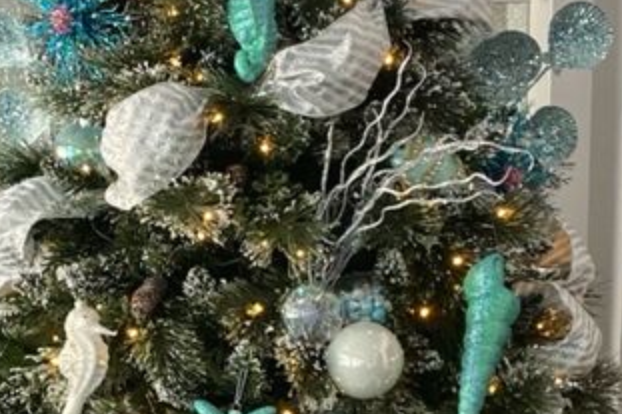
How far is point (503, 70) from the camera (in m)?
1.66
